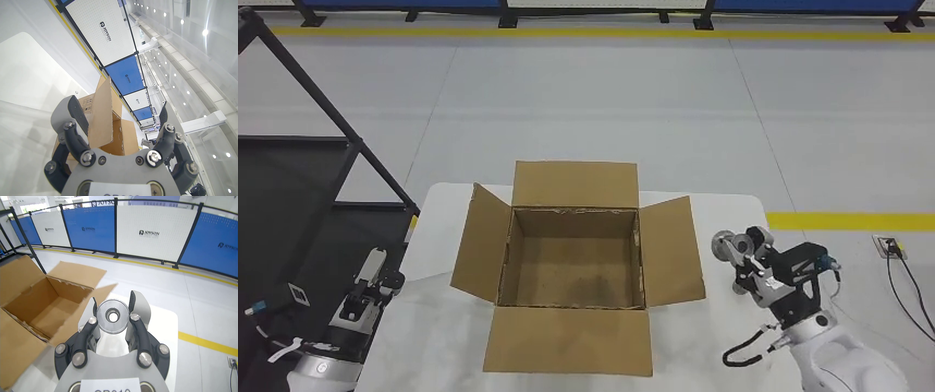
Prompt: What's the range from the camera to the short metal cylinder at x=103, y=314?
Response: 0.112 m

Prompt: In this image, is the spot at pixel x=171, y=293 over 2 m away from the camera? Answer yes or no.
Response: no

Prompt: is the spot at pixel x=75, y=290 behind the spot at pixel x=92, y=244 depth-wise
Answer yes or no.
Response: no

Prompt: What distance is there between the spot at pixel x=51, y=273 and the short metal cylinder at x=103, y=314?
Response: 0.494 m

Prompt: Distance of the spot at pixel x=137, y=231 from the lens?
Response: 2.015 m

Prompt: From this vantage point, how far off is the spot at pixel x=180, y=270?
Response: 1.972 m

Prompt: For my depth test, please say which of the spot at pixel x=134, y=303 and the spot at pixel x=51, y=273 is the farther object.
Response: the spot at pixel x=51, y=273

